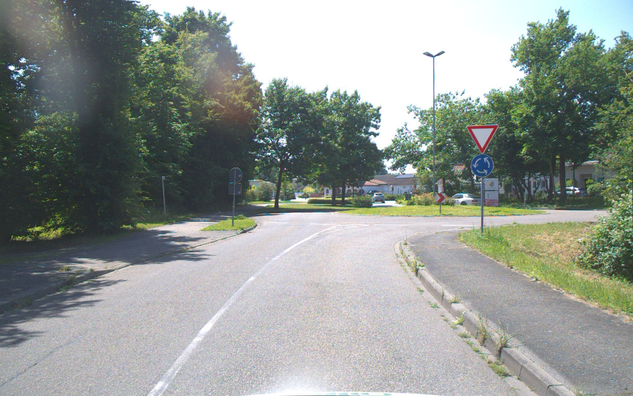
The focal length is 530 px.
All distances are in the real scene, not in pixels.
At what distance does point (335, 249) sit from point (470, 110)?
1713 inches

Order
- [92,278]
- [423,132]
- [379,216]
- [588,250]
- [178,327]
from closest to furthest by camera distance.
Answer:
[178,327], [92,278], [588,250], [379,216], [423,132]

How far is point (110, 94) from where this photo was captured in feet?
63.2

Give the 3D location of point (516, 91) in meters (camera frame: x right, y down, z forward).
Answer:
(18.52, -9.34, 50.57)

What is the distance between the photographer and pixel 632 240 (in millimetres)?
10395

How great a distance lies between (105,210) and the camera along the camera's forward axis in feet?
64.2

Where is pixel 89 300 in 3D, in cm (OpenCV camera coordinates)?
(-345, 150, 790)

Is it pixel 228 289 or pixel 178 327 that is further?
pixel 228 289

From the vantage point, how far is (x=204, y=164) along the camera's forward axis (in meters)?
35.8

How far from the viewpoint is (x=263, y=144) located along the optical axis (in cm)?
4479

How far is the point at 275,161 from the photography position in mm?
45028

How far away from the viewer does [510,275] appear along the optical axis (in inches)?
357

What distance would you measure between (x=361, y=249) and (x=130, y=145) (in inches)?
402

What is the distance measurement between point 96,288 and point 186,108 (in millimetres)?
26586

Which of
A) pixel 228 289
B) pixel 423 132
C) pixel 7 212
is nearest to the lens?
pixel 228 289

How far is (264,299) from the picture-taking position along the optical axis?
7.68 metres

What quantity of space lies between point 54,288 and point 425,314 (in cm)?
601

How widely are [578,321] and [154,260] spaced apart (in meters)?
9.85

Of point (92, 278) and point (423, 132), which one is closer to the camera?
point (92, 278)

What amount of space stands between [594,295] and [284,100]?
37.8 m

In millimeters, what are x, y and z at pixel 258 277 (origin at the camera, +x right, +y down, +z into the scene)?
(-1168, 1455, 9800)

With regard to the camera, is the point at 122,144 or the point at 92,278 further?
the point at 122,144

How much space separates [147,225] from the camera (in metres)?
24.6
